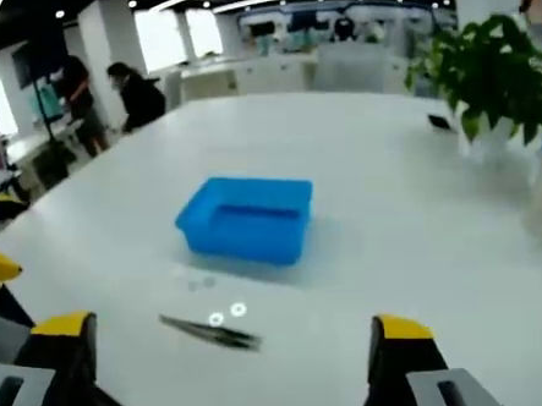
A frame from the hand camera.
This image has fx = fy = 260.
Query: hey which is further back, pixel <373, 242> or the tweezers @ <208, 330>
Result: pixel <373, 242>
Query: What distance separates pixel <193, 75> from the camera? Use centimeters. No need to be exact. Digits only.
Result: 332
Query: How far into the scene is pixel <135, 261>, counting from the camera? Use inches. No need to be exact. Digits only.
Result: 14
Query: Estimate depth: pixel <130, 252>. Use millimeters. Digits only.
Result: 360
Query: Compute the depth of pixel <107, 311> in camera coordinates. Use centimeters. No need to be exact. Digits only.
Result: 27
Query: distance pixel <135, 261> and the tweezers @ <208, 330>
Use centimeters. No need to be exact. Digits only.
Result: 17
